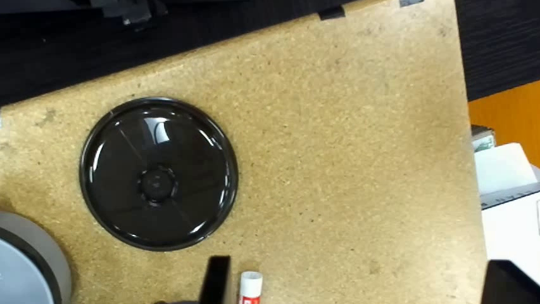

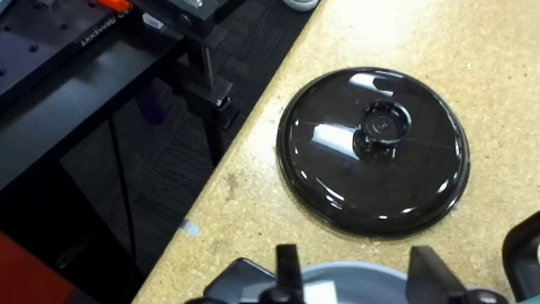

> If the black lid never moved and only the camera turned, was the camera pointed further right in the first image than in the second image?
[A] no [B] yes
[B]
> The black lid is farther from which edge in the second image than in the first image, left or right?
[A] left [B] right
[A]
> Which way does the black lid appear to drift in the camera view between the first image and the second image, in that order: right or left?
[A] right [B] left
[A]
